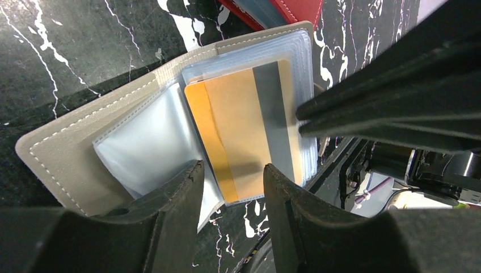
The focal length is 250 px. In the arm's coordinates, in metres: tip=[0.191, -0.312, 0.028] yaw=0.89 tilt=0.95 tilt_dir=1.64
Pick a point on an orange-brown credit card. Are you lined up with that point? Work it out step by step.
Orange-brown credit card: pixel (244, 142)
Going straight down, the gripper lands at: (232, 168)
Error right in the picture ≈ 0.003 m
Error up in the picture ≈ 0.018 m
Picture right, in the arm's axes = (cos(yaw), sin(yaw)) = (cos(0.89), sin(0.89)) = (0.629, 0.777)
Picture up, in the arm's axes = (-sin(yaw), cos(yaw)) = (-0.777, 0.629)
Move = error right × picture right + error up × picture up = 0.003 × (0.629, 0.777) + 0.018 × (-0.777, 0.629) = (-0.012, 0.014) m
Target = tip + move = (0.191, -0.312) + (-0.012, 0.014) = (0.179, -0.298) m
Distance to move = √((-0.012)² + 0.014²) = 0.018 m
Lined up (within 0.02 m)? 0.018 < 0.02, so yes
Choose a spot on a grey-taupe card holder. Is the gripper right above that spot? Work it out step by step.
Grey-taupe card holder: pixel (62, 153)
Going straight down, the gripper lands at: (232, 168)
Error right in the picture ≈ -0.080 m
Error up in the picture ≈ 0.028 m
Picture right, in the arm's axes = (cos(yaw), sin(yaw)) = (cos(0.89), sin(0.89)) = (0.629, 0.777)
Picture up, in the arm's axes = (-sin(yaw), cos(yaw)) = (-0.777, 0.629)
Move = error right × picture right + error up × picture up = -0.080 × (0.629, 0.777) + 0.028 × (-0.777, 0.629) = (-0.072, -0.045) m
Target = tip + move = (0.191, -0.312) + (-0.072, -0.045) = (0.119, -0.357) m
Distance to move = √((-0.072)² + (-0.045)²) = 0.085 m
Lined up (within 0.02 m)? 0.085 ≥ 0.02, so no
